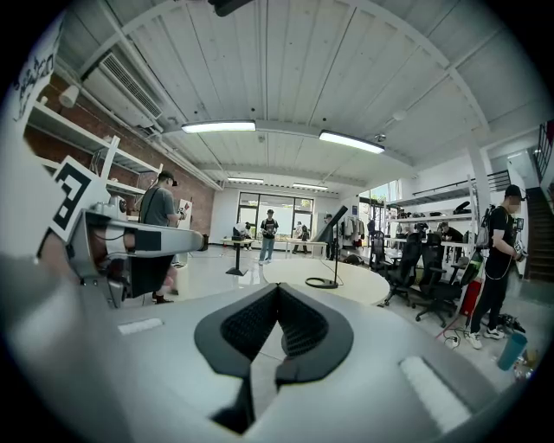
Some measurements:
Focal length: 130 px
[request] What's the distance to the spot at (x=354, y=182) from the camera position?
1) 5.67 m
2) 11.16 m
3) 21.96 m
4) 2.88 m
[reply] 4
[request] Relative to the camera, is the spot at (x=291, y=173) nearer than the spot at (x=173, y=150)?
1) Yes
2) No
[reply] 2
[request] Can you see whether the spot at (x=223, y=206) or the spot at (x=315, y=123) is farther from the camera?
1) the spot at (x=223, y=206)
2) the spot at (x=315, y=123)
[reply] 1
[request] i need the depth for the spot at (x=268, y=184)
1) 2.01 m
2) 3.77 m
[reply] 2
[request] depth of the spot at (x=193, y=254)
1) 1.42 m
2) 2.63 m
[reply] 2
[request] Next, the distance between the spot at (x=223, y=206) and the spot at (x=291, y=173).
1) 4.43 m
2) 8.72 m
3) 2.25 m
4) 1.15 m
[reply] 3
